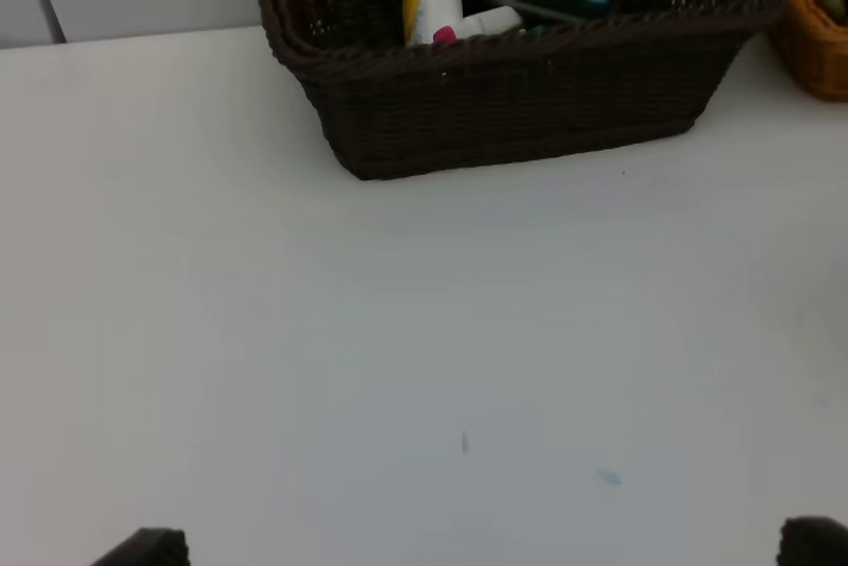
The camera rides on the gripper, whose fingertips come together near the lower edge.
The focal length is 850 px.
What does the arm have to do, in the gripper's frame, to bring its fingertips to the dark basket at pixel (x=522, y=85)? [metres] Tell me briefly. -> Travel 0.036 meters right, 0.019 meters up and 0.411 meters forward.
